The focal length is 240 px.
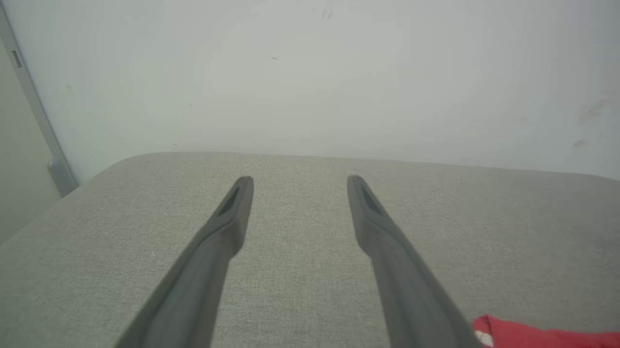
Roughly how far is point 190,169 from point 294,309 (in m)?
0.296

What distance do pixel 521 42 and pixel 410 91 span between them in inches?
10.29

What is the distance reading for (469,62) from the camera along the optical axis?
0.531 m

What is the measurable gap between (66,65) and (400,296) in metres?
0.827

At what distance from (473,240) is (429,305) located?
279 millimetres

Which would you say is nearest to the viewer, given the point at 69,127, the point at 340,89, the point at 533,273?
the point at 533,273

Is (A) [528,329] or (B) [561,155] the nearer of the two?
(A) [528,329]

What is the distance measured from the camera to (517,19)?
0.487 metres

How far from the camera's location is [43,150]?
0.616 metres

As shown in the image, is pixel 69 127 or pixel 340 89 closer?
pixel 340 89

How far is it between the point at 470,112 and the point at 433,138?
10.4 centimetres

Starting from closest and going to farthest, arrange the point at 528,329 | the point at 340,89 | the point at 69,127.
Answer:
the point at 528,329 → the point at 340,89 → the point at 69,127

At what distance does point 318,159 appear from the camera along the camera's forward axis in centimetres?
45.7

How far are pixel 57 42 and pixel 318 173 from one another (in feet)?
2.251

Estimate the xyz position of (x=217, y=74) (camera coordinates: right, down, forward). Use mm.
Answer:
(-211, -213, 547)

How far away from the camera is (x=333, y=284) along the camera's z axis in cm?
22.0

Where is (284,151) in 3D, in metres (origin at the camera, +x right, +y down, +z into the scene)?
(-0.066, -0.041, 0.637)

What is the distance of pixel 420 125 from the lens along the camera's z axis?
0.604 metres

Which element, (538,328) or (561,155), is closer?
(538,328)

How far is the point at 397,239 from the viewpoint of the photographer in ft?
0.238

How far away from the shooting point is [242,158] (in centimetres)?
44.6

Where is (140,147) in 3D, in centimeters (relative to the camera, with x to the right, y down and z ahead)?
(-46.6, -5.2, 64.8)

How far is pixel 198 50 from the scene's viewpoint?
1.715 feet
